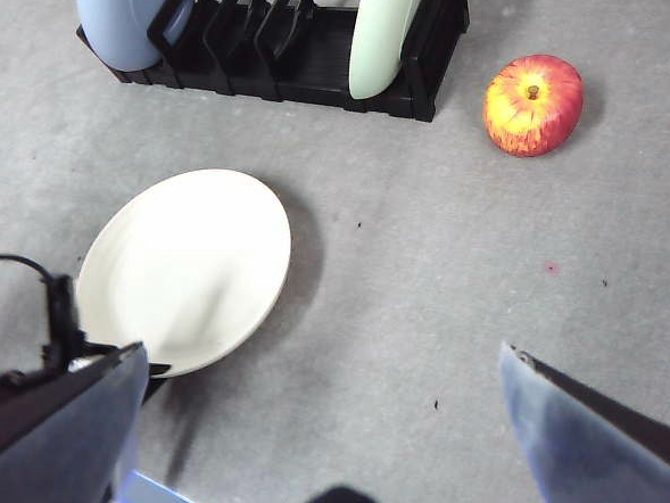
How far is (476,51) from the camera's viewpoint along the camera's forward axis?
0.487 m

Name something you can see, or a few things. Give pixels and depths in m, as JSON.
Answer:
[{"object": "plate rack", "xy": [314, 72], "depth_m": 0.529}, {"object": "apple", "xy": [535, 105], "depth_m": 0.374}, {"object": "yellow plate", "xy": [183, 264], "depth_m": 0.487}]

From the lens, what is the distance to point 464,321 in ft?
1.266

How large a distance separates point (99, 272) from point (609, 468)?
472 mm

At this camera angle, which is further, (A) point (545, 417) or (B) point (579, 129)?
(B) point (579, 129)

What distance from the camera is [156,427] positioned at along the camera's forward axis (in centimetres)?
42.7

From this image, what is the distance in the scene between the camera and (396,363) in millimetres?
389

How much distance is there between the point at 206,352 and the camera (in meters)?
0.430

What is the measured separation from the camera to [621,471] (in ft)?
0.293

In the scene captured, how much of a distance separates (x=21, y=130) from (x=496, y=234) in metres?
0.600

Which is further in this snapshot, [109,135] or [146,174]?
[109,135]

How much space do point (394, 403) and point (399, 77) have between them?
277mm

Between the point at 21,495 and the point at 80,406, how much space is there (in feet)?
0.059

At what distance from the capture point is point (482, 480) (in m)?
0.339

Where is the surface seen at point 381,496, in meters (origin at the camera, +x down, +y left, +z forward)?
(0.170, -0.032, 0.354)

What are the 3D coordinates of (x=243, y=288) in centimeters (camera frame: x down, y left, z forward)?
(3.3, 8.1, 45.6)

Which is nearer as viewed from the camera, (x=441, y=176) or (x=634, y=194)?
(x=634, y=194)

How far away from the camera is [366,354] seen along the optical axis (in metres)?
0.399
